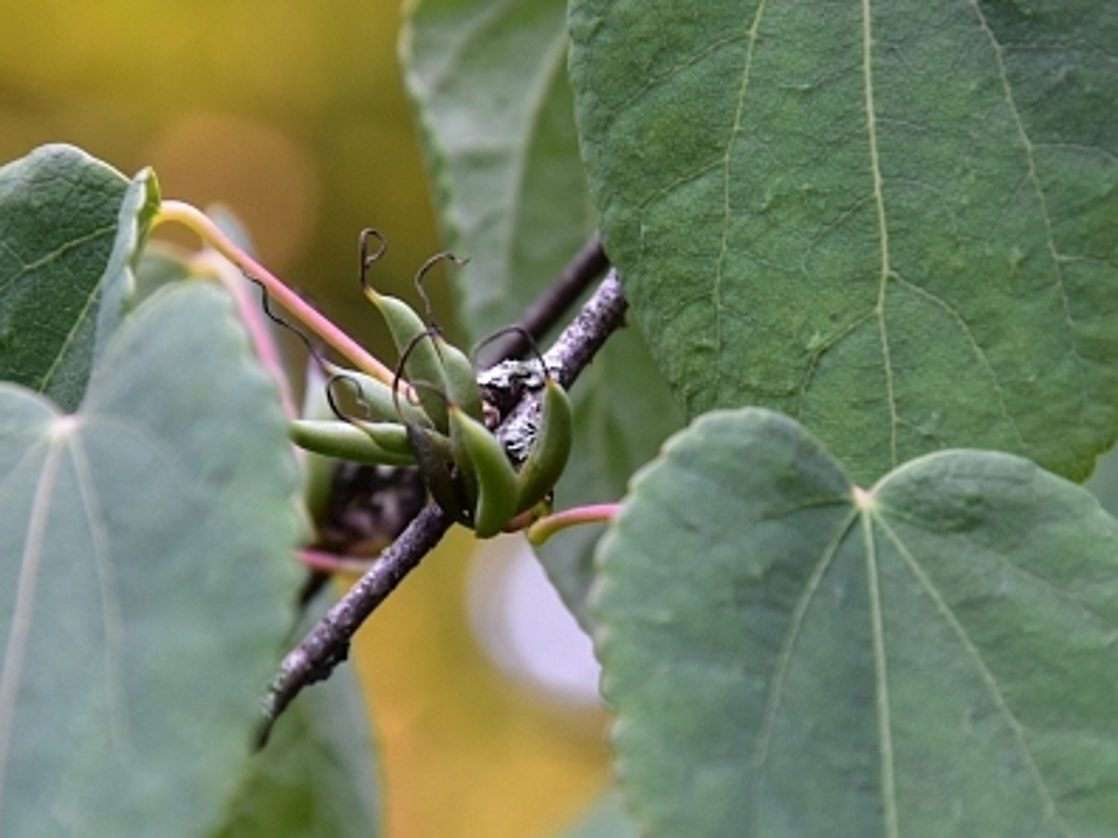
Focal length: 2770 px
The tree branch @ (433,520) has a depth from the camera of 0.248 meters.
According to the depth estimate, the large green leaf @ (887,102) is 0.248 meters from the camera.
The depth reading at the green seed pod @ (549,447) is 0.246 meters.
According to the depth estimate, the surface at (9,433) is 0.237 meters from the camera.
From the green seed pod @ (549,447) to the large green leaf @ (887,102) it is 0.043 meters.
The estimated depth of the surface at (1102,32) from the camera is 0.243 meters.
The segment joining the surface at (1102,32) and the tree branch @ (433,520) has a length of 0.073 meters.
